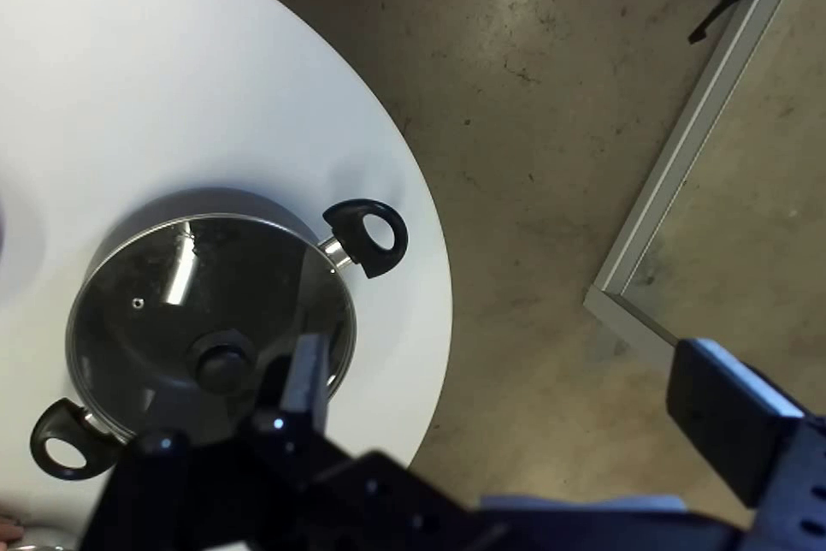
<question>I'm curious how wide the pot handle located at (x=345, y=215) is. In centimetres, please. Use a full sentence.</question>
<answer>The width of the pot handle located at (x=345, y=215) is 5.7 centimetres.</answer>
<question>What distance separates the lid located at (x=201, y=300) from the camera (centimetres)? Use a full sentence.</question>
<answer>The lid located at (x=201, y=300) sits 52.3 centimetres from the camera.</answer>
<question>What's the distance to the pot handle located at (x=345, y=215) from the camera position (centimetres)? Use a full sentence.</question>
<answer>Seen from the camera, the pot handle located at (x=345, y=215) lies at a depth of 53.4 centimetres.</answer>
